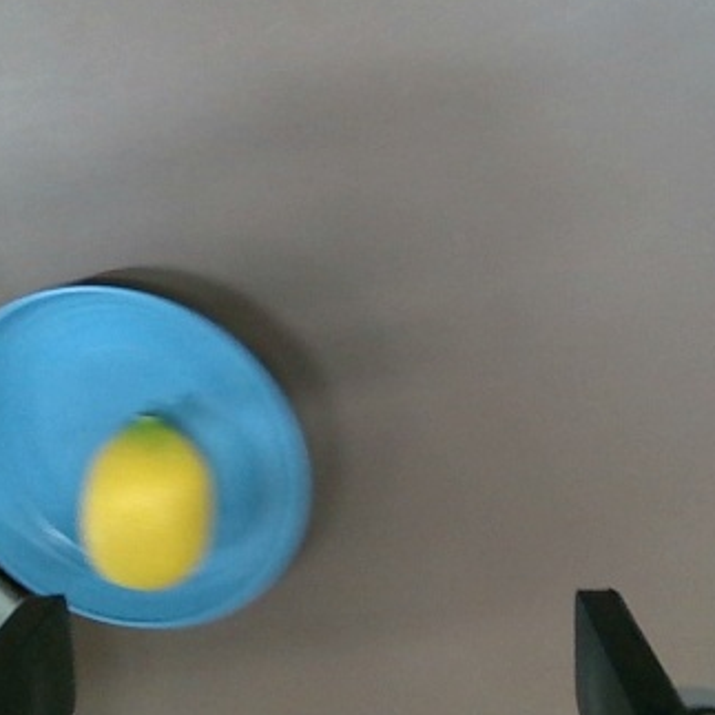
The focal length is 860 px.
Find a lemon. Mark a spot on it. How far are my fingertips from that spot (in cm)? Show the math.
Where the fingertips would meet: pixel (325, 605), depth ~ 16.4 cm
Lemon: pixel (149, 505), depth ~ 41.7 cm
Ahead = object depth - fingertip depth = 41.7 - 16.4 = 25.3 cm
Right of the fingertips ~ -10.3 cm
Down from the fingertips ~ 4.4 cm
Distance = sqrt(ahead**2 + right**2 + down**2) = sqrt(25.3**2 + (-10.3)**2 + 4.4**2) = 27.7 cm
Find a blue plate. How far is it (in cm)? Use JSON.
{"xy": [14, 412], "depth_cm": 46.7}
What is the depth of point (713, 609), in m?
0.46
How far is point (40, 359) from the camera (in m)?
0.46
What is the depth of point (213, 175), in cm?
41.9
